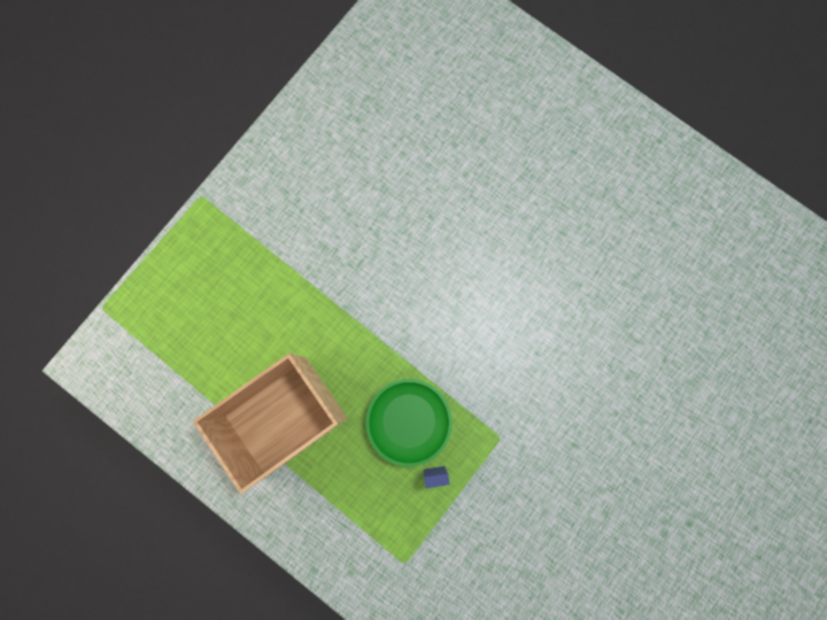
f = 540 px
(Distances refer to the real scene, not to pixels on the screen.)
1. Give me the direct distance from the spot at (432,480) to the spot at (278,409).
9.6 inches
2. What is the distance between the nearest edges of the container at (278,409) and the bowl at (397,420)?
1.1 inches
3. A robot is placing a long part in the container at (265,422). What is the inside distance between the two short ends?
5.4 inches
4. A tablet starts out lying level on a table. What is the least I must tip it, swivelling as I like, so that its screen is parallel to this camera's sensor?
8 deg
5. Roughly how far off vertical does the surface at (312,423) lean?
90 deg
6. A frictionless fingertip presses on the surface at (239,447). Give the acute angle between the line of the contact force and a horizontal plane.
1 deg
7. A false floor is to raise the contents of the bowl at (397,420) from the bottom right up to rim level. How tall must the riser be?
1.0 inches
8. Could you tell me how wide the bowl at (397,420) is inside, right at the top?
4.4 inches
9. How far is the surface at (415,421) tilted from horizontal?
0 deg
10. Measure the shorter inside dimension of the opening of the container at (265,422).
3.9 inches
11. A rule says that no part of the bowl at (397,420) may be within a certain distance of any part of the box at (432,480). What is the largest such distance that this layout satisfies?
0.4 inches
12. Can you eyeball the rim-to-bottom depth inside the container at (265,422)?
4.2 inches
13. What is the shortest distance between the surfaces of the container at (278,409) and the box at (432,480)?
5.1 inches
